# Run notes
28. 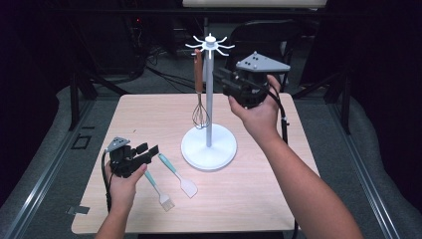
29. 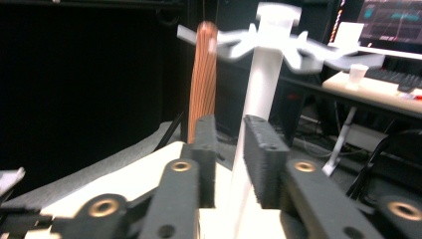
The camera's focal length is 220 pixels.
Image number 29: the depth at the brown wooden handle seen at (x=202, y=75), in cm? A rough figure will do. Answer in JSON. {"estimate_cm": 14}
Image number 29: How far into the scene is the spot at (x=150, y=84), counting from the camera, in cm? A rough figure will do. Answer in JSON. {"estimate_cm": 157}
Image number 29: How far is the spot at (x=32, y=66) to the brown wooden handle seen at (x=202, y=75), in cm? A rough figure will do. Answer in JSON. {"estimate_cm": 116}
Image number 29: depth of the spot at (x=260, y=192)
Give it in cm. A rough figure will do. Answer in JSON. {"estimate_cm": 8}
